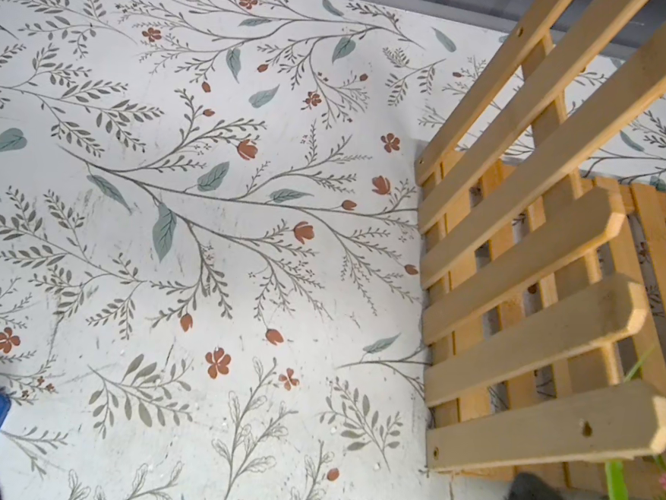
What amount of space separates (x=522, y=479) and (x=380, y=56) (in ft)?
1.304

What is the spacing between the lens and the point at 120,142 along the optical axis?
348 mm

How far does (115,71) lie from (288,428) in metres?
0.274

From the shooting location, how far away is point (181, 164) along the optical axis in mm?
356

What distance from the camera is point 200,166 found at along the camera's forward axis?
360 mm

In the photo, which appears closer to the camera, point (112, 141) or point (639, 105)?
point (639, 105)

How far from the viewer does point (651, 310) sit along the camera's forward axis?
0.414m

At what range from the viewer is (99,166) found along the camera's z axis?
33.7 cm

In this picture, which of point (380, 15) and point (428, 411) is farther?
point (380, 15)

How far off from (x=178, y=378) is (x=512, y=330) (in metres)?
0.186

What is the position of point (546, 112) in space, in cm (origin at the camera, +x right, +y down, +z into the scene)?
(10.3, -6.5, 27.0)

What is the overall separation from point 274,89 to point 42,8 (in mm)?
199

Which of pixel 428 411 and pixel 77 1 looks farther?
pixel 77 1

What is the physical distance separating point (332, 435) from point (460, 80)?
0.302m

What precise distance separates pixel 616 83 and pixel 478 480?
0.225 m

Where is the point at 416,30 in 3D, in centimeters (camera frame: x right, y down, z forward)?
(7.3, -18.9, 47.1)

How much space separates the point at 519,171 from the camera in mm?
276

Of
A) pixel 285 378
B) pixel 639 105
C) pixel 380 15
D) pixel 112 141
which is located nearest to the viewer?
pixel 639 105

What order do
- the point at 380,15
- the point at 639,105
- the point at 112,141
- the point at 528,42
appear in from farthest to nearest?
the point at 380,15 → the point at 112,141 → the point at 528,42 → the point at 639,105

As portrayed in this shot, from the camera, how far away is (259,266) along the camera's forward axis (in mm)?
345

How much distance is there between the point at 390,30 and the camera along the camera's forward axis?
0.462 m

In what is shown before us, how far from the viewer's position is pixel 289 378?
32.5 centimetres

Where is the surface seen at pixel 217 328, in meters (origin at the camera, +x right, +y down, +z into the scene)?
(-0.075, 0.046, 0.322)
